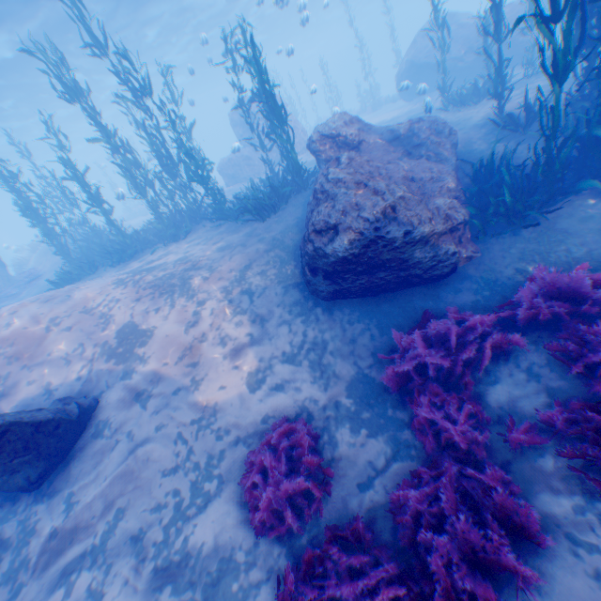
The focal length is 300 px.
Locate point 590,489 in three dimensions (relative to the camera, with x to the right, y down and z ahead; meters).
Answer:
(3.08, 2.01, 3.20)

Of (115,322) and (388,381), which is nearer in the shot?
(388,381)

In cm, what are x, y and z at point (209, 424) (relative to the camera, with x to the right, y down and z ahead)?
(-161, 221, 535)

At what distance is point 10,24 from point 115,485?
87.1ft

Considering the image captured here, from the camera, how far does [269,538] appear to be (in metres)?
4.13

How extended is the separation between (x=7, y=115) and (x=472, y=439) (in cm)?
4302

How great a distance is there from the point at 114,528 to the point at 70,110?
4566 centimetres

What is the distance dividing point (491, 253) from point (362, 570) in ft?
19.0

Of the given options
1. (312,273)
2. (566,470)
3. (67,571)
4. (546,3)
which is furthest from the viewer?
(546,3)

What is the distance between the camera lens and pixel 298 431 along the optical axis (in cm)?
486

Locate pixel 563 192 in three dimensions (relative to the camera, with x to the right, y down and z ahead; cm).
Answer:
(567, -233, 646)

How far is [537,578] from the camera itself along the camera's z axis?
278 centimetres

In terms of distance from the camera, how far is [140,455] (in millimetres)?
5180

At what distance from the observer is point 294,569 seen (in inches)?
143

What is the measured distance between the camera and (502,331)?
15.9 ft

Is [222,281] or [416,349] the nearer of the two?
[416,349]

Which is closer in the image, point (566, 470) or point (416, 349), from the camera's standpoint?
point (566, 470)

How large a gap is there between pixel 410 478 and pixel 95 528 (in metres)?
4.74

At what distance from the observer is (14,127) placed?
3175 cm

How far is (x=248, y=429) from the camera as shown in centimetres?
525

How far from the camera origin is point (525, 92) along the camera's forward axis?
798 centimetres

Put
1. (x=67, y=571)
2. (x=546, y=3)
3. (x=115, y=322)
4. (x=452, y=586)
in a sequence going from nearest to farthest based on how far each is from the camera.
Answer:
(x=452, y=586) → (x=67, y=571) → (x=115, y=322) → (x=546, y=3)

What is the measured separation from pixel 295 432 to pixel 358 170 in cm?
584
